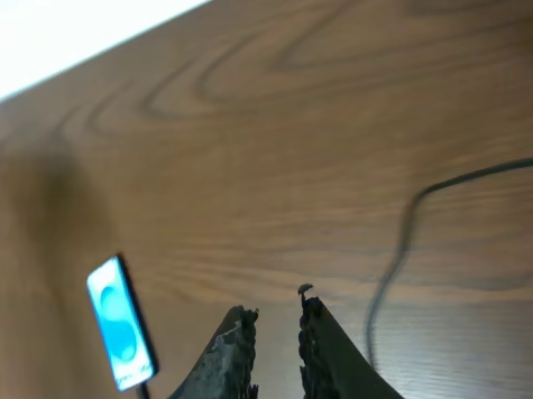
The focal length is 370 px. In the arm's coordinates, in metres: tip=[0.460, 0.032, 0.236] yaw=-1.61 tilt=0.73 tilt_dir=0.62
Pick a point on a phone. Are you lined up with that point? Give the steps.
Phone: at (134, 363)
Going straight down, the gripper lands at: (405, 275)
Offset right in the image ≈ -0.318 m
Offset up in the image ≈ -0.121 m
Image right, in the arm's axes = (cos(yaw), sin(yaw)) = (cos(-1.61), sin(-1.61)) = (-0.039, -0.999)
Image up, in the arm's axes = (-sin(yaw), cos(yaw)) = (0.999, -0.039)
Move = offset right × image right + offset up × image up = -0.318 × (-0.039, -0.999) + (-0.121) × (0.999, -0.039) = (-0.108, 0.322) m
New position = tip + move = (0.460, 0.032) + (-0.108, 0.322) = (0.352, 0.354) m
Length of the move = √((-0.108)² + 0.322²) = 0.340 m
Lined up (within 0.02 m)? 0.340 ≥ 0.02, so no
